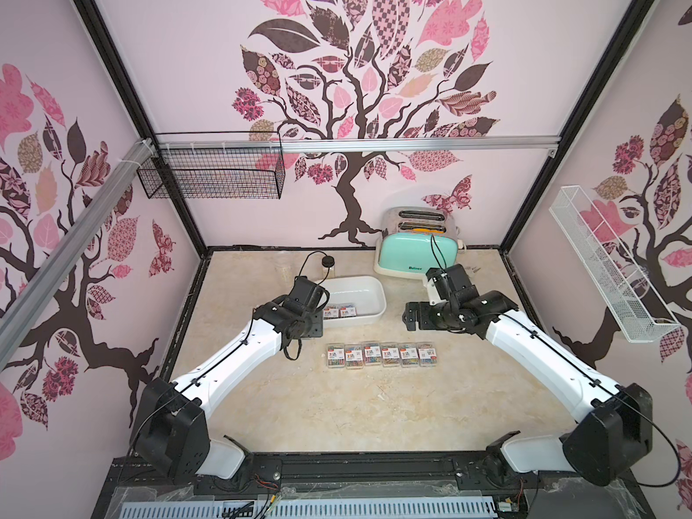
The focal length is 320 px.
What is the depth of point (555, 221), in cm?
92.7
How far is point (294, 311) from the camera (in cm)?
63.9
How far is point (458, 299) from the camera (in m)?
0.62
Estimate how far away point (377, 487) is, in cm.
74.1
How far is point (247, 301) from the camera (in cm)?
108.5
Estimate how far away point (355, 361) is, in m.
0.92
